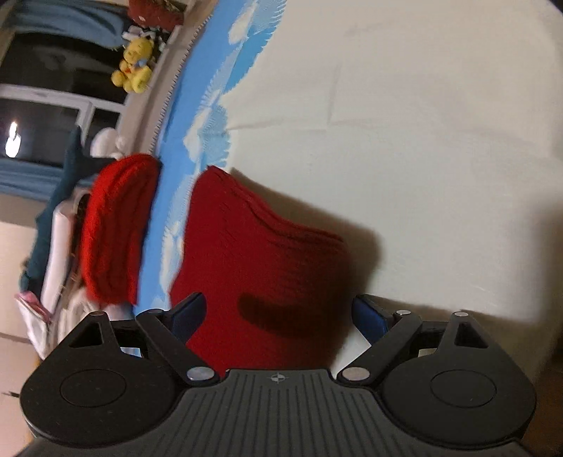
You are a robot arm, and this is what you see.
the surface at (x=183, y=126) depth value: 0.725 metres
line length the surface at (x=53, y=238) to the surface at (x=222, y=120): 0.947 metres
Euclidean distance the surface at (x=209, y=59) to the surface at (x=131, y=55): 0.929 metres
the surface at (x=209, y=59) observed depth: 0.671 metres
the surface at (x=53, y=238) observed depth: 0.804 metres
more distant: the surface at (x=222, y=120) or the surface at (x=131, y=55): the surface at (x=131, y=55)
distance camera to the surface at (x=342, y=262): 0.170 metres
